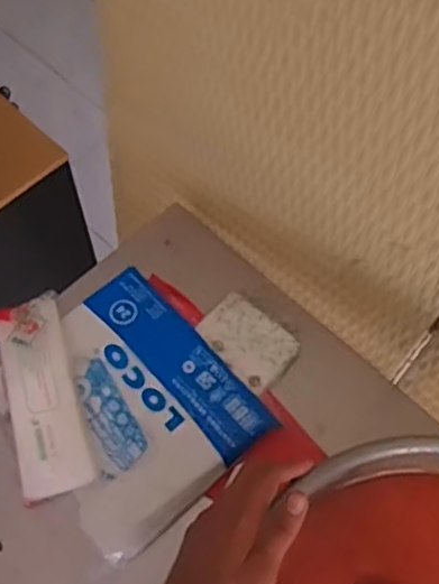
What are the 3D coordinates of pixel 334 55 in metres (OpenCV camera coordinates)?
(0.097, -0.202, 0.579)

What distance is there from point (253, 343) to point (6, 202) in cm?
42.7

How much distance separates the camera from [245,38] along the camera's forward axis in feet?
2.102

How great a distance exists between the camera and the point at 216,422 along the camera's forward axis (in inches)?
28.46

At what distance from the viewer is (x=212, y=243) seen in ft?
2.913

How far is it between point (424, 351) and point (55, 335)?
409 millimetres

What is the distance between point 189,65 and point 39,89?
157.1 cm

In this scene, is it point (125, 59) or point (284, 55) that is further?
point (125, 59)

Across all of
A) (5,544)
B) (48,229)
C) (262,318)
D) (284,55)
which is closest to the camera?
(284,55)

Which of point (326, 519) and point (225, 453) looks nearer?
point (326, 519)

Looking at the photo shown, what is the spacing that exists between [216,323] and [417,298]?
0.734ft

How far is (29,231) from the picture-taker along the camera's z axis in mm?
1024

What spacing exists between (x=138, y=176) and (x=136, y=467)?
16.14 inches

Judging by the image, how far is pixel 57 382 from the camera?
0.730m

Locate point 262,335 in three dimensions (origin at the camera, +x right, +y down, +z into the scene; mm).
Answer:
(48, 50, 791)

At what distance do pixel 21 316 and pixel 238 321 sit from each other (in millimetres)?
245

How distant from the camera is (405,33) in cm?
51.6

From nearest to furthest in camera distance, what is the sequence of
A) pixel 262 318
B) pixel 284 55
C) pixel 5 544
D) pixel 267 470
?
pixel 267 470 → pixel 284 55 → pixel 5 544 → pixel 262 318

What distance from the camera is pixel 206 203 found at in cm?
88.4

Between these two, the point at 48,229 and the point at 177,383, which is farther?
the point at 48,229

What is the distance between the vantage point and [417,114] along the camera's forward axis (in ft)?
1.852

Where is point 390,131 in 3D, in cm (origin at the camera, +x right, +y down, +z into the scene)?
(14.7, -14.0, 59.5)

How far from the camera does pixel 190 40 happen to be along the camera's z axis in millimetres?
703
